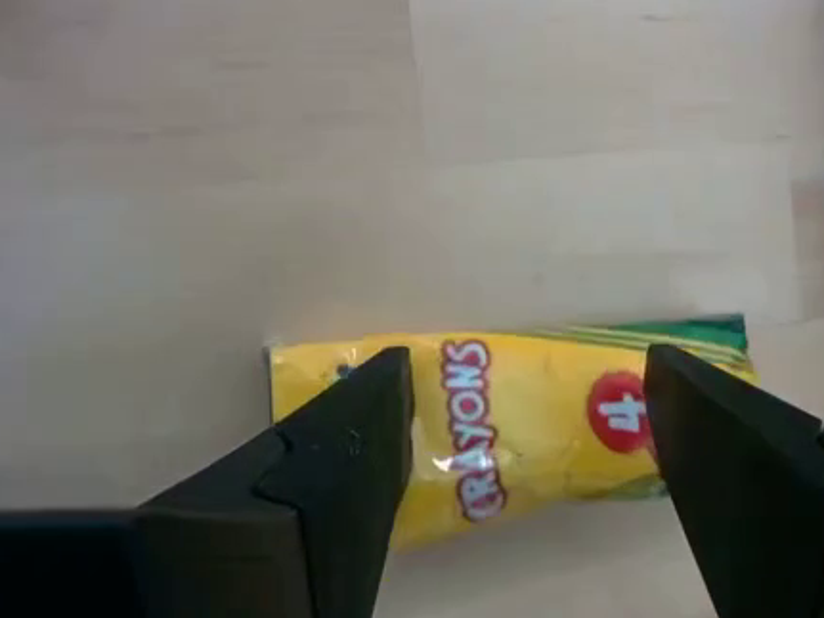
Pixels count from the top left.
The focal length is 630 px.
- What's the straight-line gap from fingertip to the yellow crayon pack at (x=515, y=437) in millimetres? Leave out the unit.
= 12
